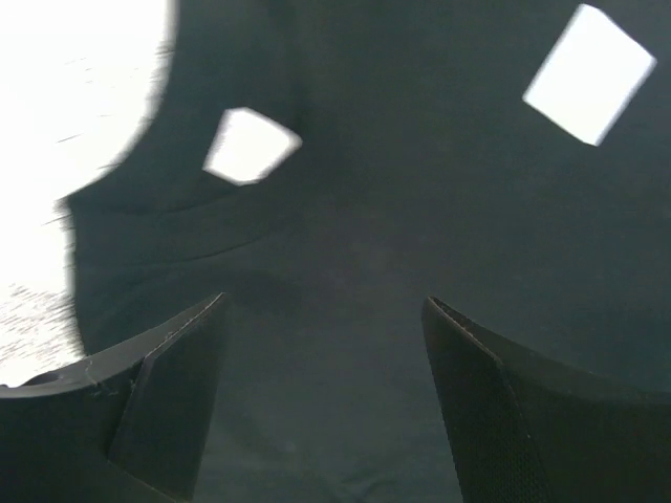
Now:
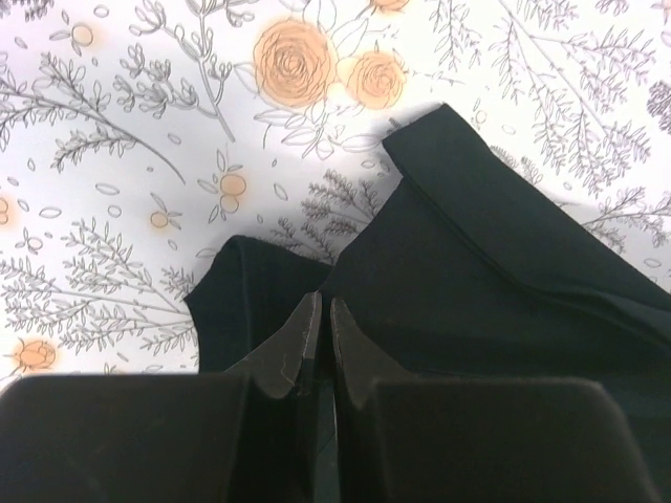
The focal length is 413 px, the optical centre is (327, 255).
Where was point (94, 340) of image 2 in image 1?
out of view
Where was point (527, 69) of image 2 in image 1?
out of view
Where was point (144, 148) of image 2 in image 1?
out of view
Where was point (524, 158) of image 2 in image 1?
out of view
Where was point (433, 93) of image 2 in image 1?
out of view
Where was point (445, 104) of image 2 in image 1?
out of view
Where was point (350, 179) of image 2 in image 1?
out of view
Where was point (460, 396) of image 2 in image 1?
on the gripper
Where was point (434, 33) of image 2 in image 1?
out of view
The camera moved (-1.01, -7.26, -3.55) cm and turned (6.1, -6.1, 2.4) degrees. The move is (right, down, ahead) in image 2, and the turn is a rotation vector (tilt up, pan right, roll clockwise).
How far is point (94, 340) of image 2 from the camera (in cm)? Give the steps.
Same point in image 1: out of view, so can't triangulate
Estimated depth: about 22.7 cm
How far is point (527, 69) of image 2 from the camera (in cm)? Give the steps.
Same point in image 1: out of view, so can't triangulate
Estimated depth: about 20.3 cm
